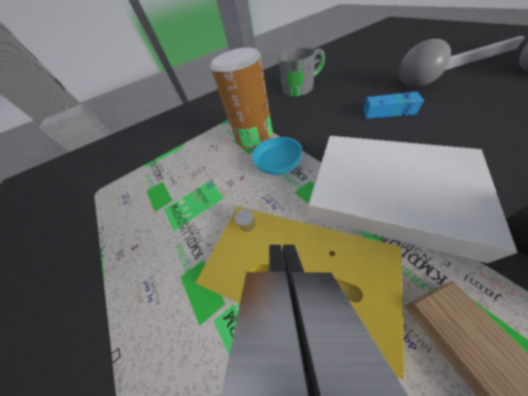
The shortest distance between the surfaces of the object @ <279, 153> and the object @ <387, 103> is 0.14 m.
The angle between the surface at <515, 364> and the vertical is 90 degrees.
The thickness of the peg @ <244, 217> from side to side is 0.02 m.
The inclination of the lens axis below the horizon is 53 degrees.
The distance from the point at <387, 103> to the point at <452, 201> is 0.19 m.
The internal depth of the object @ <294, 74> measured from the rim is 0.06 m.
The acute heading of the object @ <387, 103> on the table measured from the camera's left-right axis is 7 degrees.
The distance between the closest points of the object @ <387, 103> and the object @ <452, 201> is 0.10 m.
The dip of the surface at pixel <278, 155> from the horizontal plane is 0 degrees.
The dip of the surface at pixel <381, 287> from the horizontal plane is 0 degrees.
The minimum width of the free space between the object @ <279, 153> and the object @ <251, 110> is 0.01 m.
